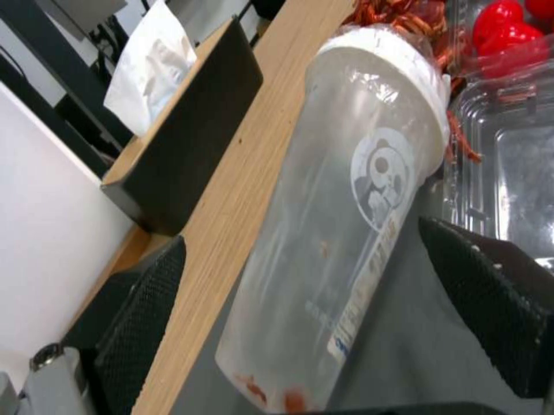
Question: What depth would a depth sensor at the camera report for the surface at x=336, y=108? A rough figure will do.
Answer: It's roughly 6in from the lens.

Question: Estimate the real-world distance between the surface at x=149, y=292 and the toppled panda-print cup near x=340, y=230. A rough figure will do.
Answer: Roughly 3in.

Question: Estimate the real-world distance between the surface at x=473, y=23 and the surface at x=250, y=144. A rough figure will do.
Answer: I'd say 9in.

